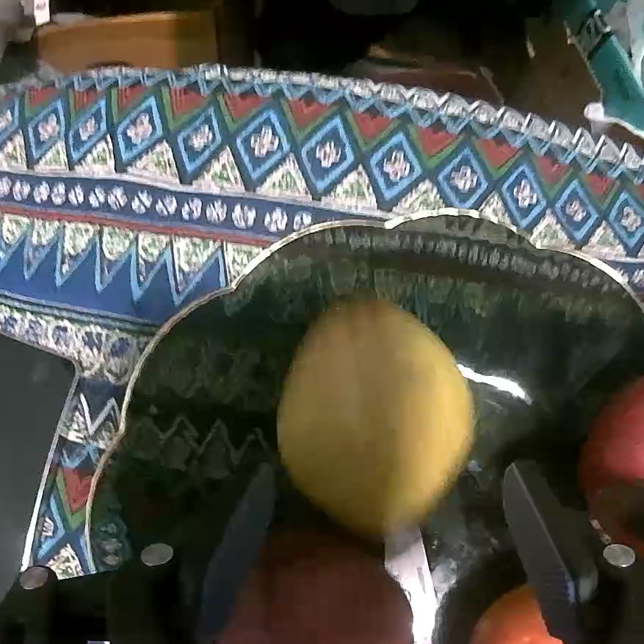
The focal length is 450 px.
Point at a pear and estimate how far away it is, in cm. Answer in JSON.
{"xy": [377, 412], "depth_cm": 11.6}
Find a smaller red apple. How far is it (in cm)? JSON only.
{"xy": [315, 632], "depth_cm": 10.5}
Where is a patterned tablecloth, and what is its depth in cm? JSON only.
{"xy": [256, 155], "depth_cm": 20.9}
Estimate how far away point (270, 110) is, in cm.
21.1
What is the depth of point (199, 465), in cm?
17.5
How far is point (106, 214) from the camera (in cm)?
19.1
